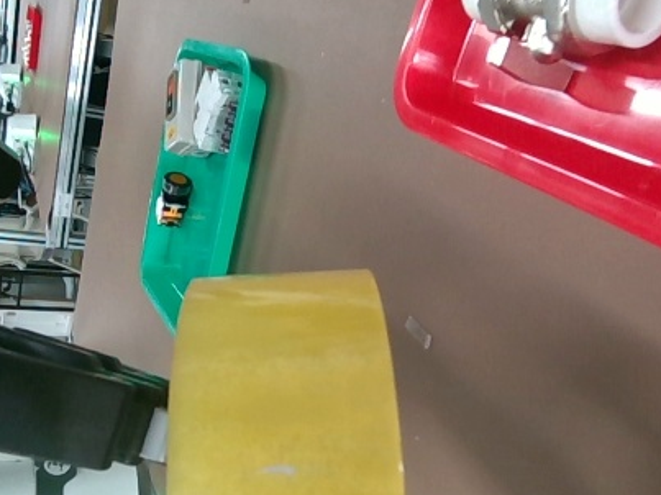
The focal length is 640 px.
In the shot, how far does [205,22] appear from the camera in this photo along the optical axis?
0.835m

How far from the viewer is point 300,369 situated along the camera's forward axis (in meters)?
0.157

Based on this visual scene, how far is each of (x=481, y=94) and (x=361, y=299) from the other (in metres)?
0.246

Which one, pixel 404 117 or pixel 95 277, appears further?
pixel 95 277

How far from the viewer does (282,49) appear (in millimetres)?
630

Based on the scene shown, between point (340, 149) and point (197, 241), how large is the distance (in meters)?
0.323

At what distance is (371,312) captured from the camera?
0.550 feet

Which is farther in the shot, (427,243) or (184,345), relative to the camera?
(427,243)

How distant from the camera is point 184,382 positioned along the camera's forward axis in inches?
6.12

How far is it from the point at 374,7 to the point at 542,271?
0.866 feet

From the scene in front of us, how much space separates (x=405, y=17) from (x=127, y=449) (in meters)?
0.357

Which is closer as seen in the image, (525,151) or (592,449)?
(592,449)

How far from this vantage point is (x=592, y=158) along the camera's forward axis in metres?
0.305

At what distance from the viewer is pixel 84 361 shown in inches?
8.98

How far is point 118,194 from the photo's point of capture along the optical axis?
1.190 metres

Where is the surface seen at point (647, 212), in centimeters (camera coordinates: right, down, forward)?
(12.7, -1.4, 26.2)

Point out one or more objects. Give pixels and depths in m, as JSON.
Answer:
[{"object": "tape", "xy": [284, 466], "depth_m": 0.145}]

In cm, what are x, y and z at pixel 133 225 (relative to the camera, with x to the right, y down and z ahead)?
(-33.5, -3.7, 107.3)
